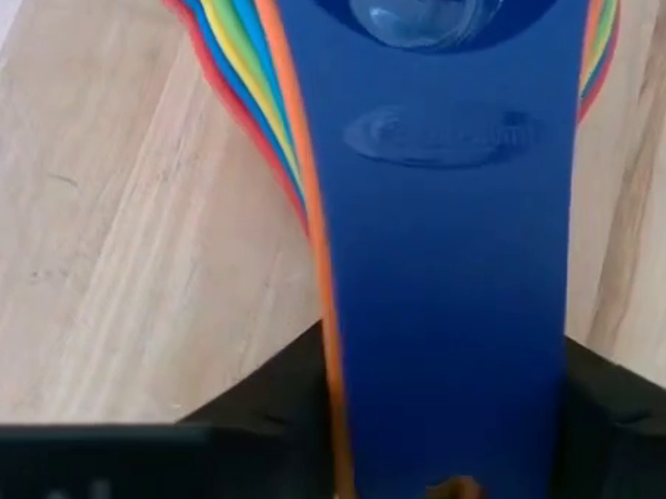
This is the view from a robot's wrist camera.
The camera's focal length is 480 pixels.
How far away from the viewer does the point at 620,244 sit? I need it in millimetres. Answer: 134 mm
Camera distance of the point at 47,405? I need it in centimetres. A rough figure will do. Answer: 13 cm
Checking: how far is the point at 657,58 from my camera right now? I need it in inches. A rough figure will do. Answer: 6 in
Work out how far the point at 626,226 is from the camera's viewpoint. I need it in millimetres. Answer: 135 mm
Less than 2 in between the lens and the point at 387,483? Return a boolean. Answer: False
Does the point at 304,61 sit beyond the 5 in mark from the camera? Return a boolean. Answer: False
